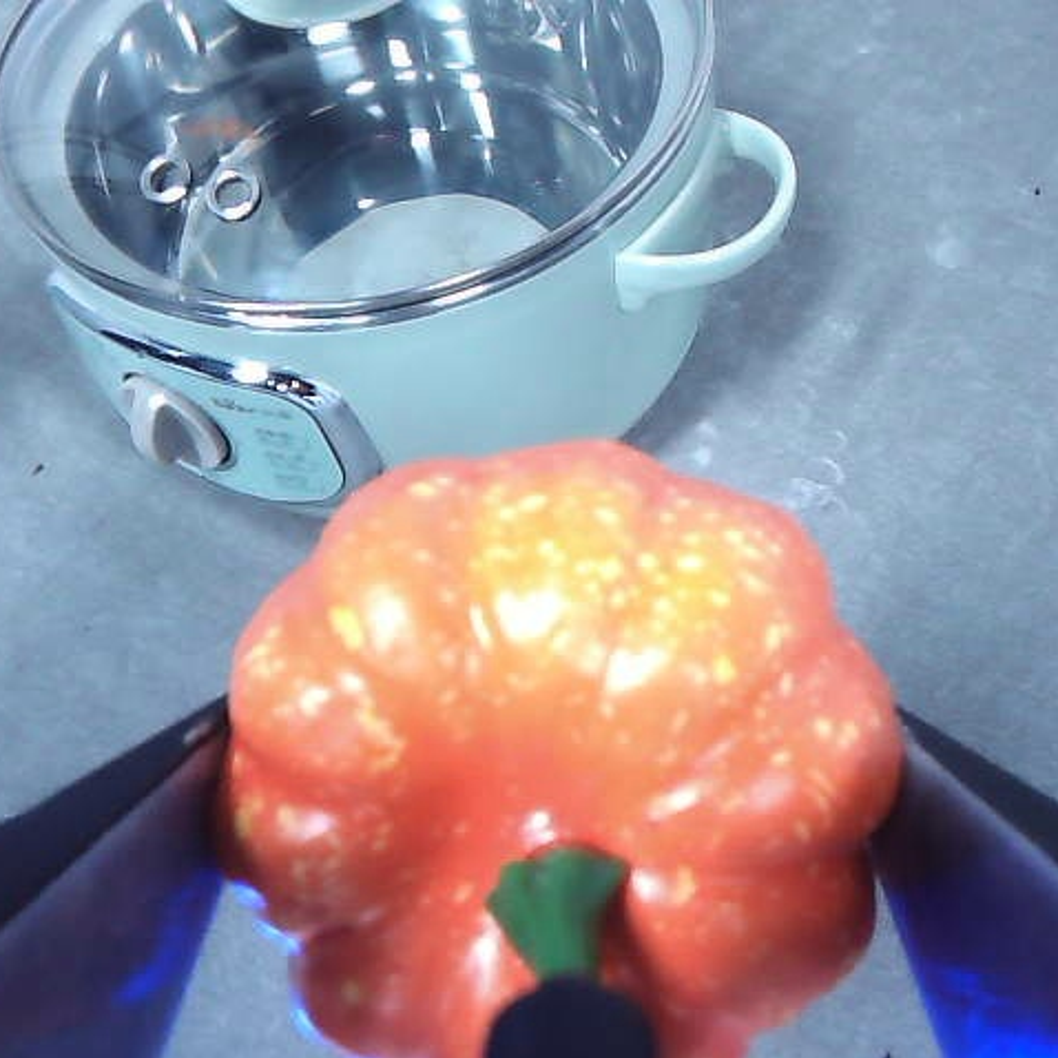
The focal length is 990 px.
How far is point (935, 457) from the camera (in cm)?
40.3
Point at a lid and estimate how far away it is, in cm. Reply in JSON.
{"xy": [222, 164], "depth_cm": 43.7}
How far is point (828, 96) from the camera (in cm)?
50.7
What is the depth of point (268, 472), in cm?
33.6
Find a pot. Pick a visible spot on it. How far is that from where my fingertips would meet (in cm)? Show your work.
Where the fingertips would meet: at (552, 720), depth ≈ 13.4 cm
Pot: at (390, 237), depth ≈ 46.6 cm
Forward = object depth - fingertip depth = 46.6 - 13.4 = 33.2 cm
Right of the fingertips ≈ -7.6 cm
Down from the fingertips ≈ -16.1 cm
Total distance = √(forward² + right² + down²) = √(33.2² + (-7.6)² + (-16.1)²) = 37.7 cm
